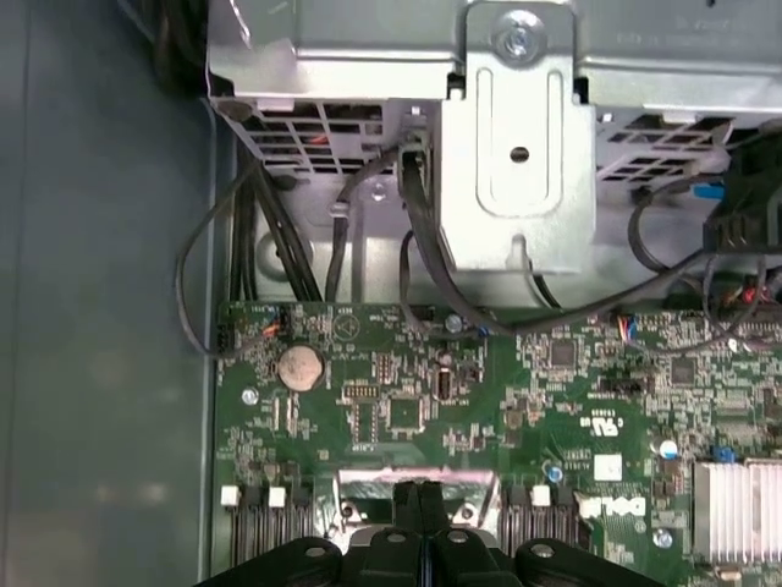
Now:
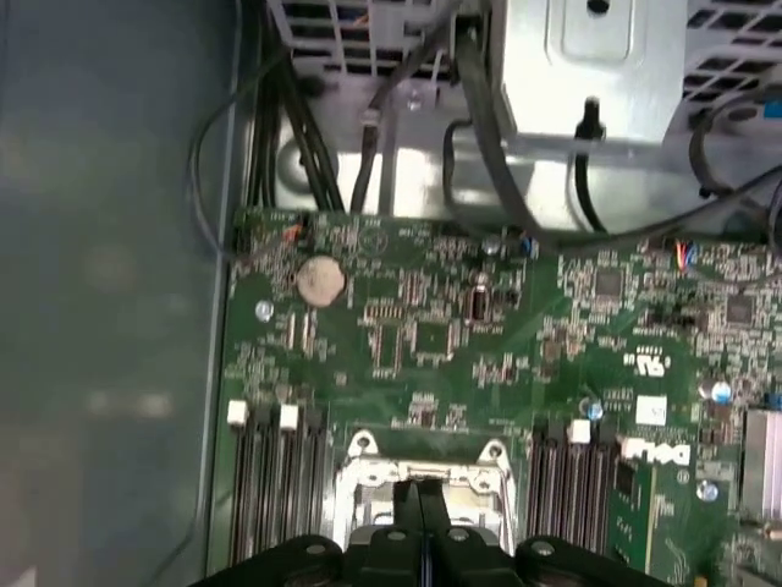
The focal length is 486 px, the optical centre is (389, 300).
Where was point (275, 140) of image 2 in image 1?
[253, 232]
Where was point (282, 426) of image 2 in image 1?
[272, 505]
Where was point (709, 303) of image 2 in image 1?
[655, 367]
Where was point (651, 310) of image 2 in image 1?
[603, 375]
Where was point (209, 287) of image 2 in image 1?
[198, 382]
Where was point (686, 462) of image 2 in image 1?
[642, 513]
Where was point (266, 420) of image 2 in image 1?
[257, 500]
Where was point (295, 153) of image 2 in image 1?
[271, 244]
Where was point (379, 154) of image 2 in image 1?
[349, 242]
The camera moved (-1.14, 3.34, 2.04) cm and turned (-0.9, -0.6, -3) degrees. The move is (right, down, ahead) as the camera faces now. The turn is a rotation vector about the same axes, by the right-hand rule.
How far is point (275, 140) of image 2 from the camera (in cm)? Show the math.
In image 1: (253, 232)
Lens distortion: small
With the camera's turn undone = (253, 232) rotated by (0.9, 0.6, 3) degrees = (262, 218)
Parallax in y = 218 - 140 = 78 px
Pixels from centre = 218 - 300 = -82 px
Depth = (focal length * move down - pixels from centre * move ahead) / parallax = (486 * 3.34 - (-82) * 2.04) / 78 = (1623.24 - (-167.28)) / 78 = 1790.52 / 78 = 23.0 cm
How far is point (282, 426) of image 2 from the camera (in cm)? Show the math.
In image 1: (272, 505)
Lens distortion: small
With the camera's turn undone = (272, 505) rotated by (0.9, 0.6, 3) degrees = (268, 489)
Parallax in y = 489 - 426 = 63 px
Pixels from centre = 489 - 300 = 189 px
Depth = (focal length * move down - pixels from centre * move ahead) / parallax = (486 * 3.34 - 189 * 2.04) / 63 = (1623.24 - 385.56) / 63 = 1237.68 / 63 = 19.6 cm
